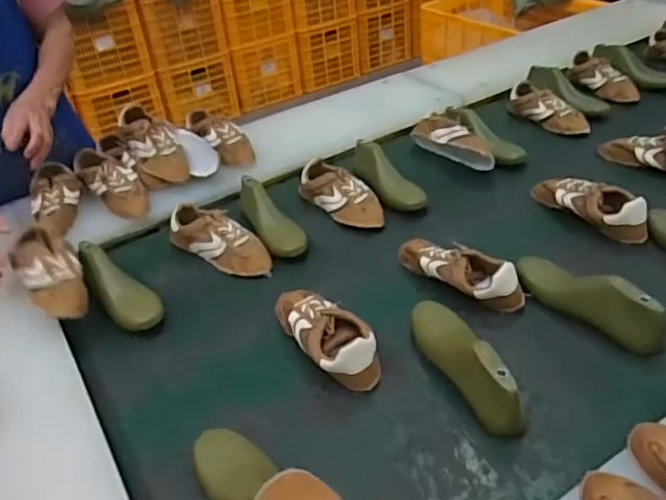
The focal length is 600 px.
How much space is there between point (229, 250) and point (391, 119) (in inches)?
22.97

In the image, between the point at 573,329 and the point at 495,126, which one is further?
the point at 495,126

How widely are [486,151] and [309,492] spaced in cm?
96.4

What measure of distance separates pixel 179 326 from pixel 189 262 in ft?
0.500

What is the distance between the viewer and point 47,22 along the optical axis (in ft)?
3.947

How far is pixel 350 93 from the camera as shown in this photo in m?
1.560

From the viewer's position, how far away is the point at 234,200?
125.0cm

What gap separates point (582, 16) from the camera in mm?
1865

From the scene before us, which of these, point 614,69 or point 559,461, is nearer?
point 559,461

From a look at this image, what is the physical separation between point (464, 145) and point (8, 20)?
90.2 centimetres

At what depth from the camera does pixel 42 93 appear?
44.16 inches

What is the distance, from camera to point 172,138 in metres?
1.246

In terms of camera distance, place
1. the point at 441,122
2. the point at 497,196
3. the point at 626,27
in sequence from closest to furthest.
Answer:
the point at 497,196, the point at 441,122, the point at 626,27

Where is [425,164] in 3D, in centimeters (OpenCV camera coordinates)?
(20.7, -19.3, 134.7)

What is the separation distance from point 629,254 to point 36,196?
3.547 feet

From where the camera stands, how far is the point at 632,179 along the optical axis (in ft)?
3.938

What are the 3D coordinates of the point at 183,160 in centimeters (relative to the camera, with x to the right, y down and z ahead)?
(-30.8, -18.5, 124.1)

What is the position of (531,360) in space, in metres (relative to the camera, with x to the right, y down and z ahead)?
(0.285, 0.158, 0.861)

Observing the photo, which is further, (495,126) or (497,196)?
(495,126)

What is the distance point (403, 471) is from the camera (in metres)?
0.719

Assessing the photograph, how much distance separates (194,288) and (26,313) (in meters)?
0.260

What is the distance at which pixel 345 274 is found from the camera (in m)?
1.029

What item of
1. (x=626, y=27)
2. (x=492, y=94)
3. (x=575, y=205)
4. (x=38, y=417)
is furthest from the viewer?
(x=626, y=27)
